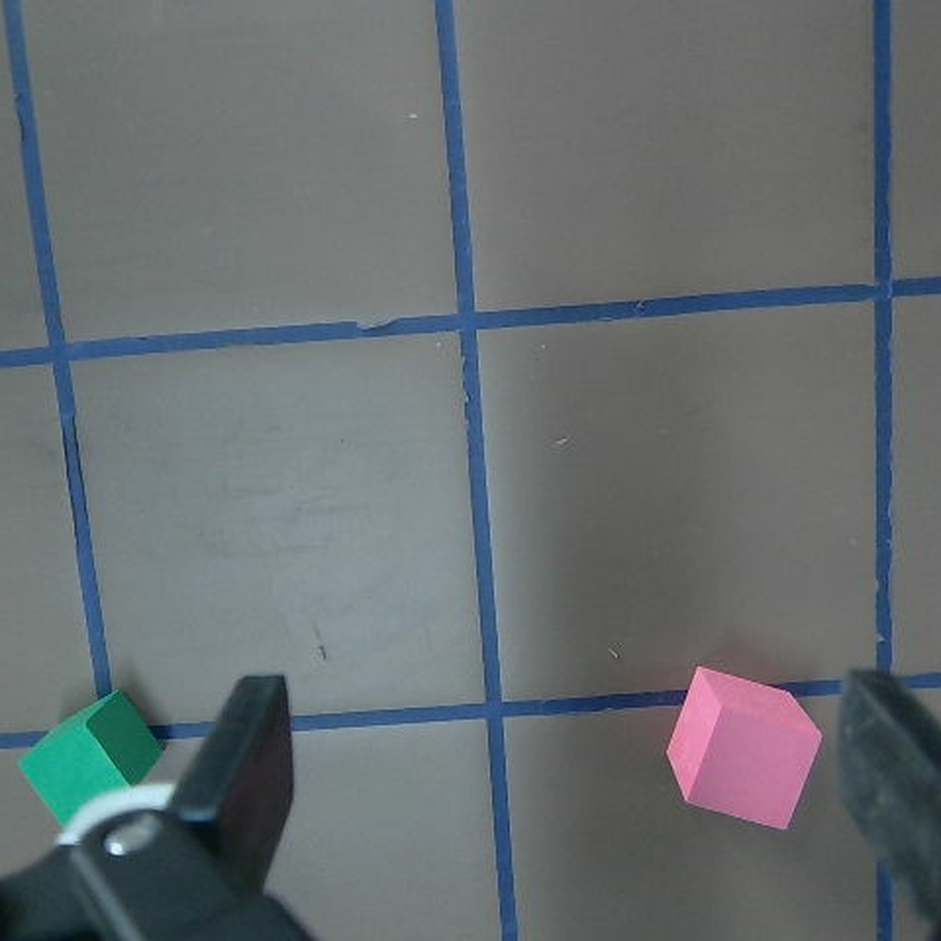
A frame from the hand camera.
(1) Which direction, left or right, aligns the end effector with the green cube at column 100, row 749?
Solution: left
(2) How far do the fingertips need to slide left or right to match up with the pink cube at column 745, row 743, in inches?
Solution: 4.5 in right
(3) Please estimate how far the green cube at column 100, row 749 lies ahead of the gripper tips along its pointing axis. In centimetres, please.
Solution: 32.0 cm
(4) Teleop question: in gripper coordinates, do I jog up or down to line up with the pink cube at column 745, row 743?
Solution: down
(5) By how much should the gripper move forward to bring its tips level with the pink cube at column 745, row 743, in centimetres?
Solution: 30.9 cm
